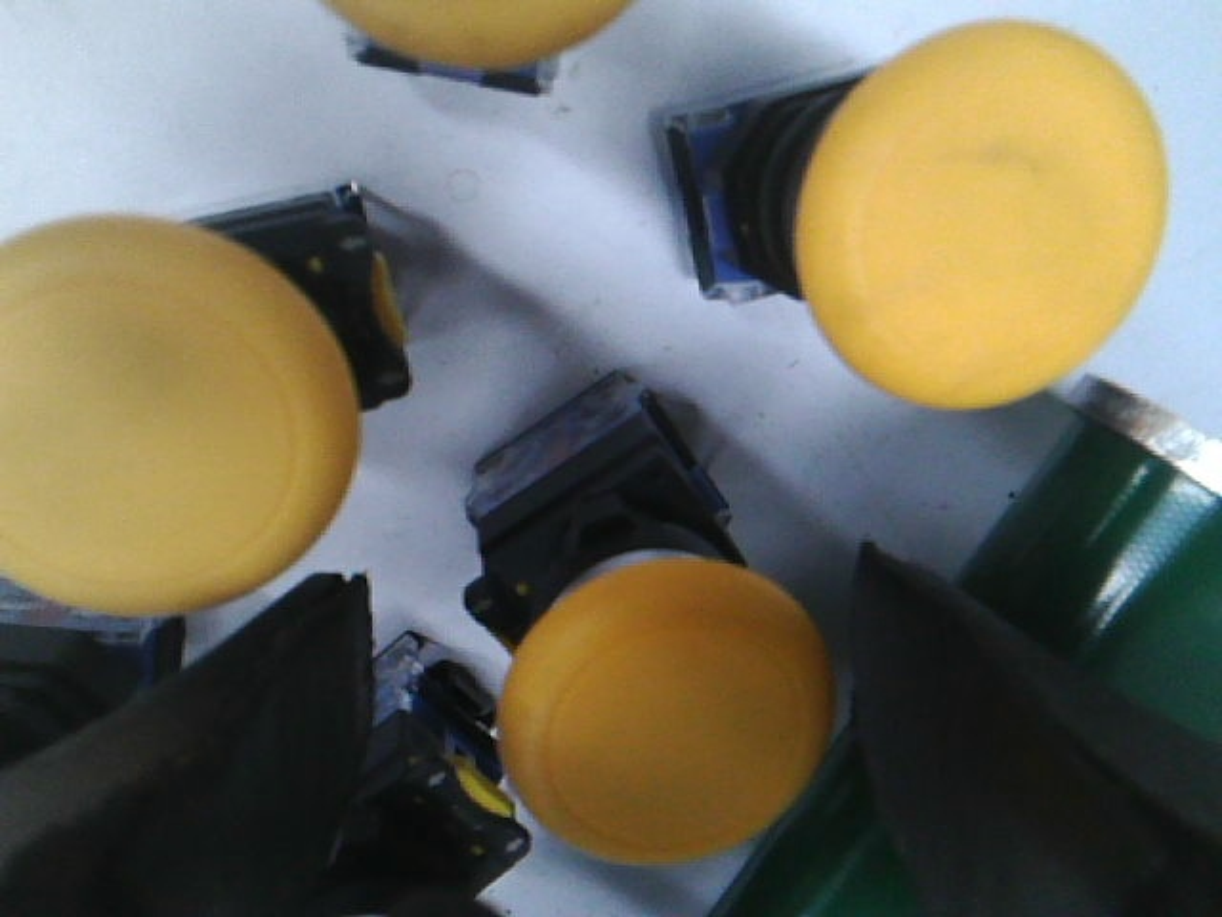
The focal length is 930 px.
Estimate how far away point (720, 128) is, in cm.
13.6
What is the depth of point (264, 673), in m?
0.088
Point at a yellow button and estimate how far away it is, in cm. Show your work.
Position in the image: (982, 201)
Endpoints: (856, 88), (1105, 336)
Span in pixels = √((1105 − 856)² + (336 − 88)²) = 351 px
Actual span ≈ 3.7 cm
Depth = focal length × actual span ÷ span in pixels = 930 × 3.7 ÷ 351 = 9.8 cm
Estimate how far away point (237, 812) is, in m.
0.081
